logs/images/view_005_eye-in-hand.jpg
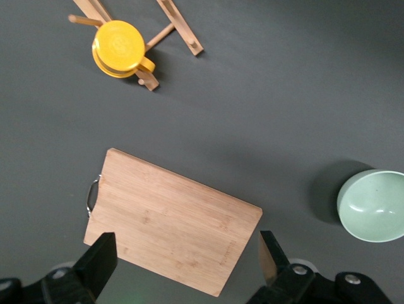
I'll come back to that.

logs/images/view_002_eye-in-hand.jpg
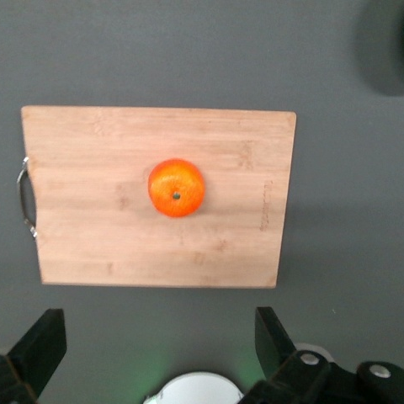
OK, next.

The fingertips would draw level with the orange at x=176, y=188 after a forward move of 20.6 cm.
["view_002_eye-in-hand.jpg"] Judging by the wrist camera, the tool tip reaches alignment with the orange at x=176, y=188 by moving up.
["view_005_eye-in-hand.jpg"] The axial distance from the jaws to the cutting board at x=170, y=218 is 33.9 cm.
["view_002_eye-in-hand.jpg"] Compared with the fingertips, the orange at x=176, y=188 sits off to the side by 0.5 cm right.
